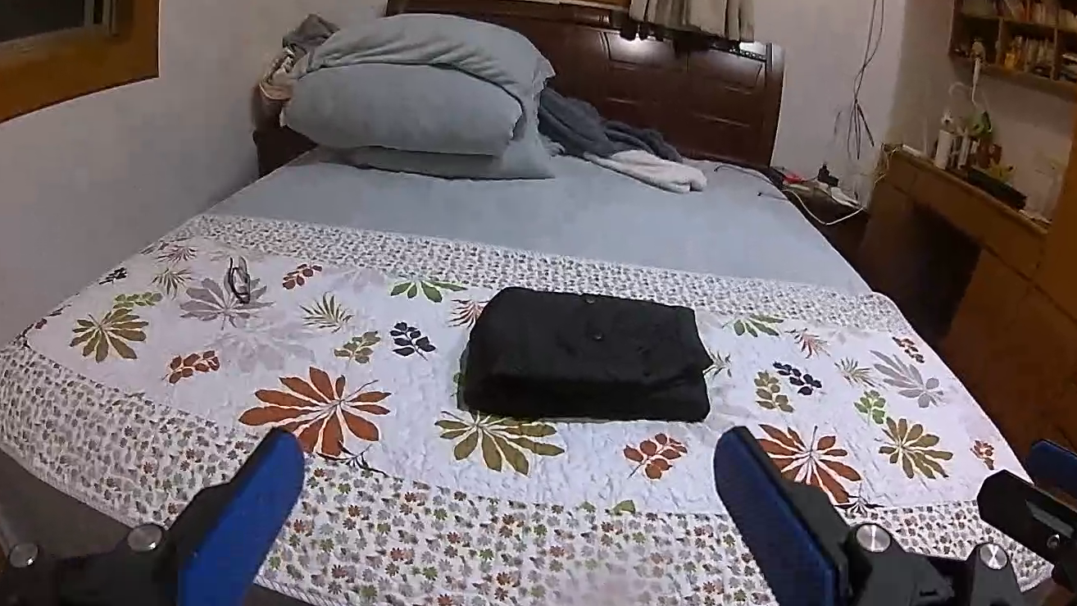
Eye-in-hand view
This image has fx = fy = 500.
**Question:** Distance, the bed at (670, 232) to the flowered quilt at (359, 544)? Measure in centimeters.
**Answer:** 106.3 cm.

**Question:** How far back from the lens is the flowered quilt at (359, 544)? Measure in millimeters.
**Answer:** 428 mm.

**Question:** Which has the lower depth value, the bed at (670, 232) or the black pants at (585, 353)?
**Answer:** The black pants.

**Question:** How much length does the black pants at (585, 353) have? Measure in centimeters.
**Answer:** 33.7 cm.

